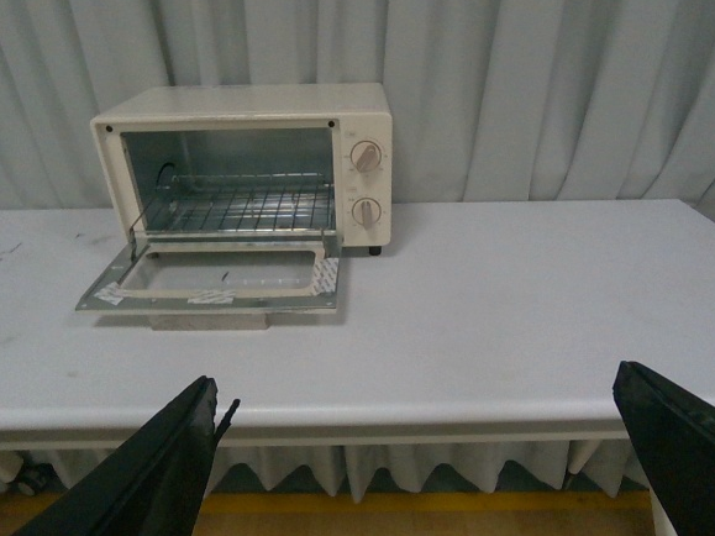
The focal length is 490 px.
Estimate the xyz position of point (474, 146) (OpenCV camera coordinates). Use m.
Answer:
(0.182, -0.189, 0.765)

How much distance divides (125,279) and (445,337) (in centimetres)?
37.3

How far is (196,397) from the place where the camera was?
90 mm

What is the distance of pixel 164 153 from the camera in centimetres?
71.1

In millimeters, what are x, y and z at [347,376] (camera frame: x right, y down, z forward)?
(-9, 104, 472)

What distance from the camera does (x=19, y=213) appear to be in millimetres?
851

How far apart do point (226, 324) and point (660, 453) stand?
495mm

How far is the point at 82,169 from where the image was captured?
2.602 ft

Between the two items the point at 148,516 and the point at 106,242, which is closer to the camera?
the point at 148,516

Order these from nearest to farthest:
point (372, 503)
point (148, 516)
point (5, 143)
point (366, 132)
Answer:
point (148, 516) < point (366, 132) < point (5, 143) < point (372, 503)

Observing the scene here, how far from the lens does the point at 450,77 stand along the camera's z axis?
2.366ft

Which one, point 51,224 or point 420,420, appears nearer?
point 420,420

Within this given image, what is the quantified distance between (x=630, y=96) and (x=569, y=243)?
236 millimetres

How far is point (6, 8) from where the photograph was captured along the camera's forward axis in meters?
0.668

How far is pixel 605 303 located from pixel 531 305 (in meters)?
0.089

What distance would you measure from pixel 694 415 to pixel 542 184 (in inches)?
30.83

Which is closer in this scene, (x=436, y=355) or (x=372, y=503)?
(x=436, y=355)

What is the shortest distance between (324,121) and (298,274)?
186 millimetres

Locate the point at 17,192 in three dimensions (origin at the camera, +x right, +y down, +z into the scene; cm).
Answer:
(-56.9, -12.7, 81.5)

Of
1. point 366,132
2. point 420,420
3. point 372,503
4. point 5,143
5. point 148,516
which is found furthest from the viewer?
point 372,503

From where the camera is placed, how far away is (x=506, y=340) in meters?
0.523

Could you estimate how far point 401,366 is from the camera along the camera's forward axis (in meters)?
0.486

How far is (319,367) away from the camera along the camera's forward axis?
48.8cm
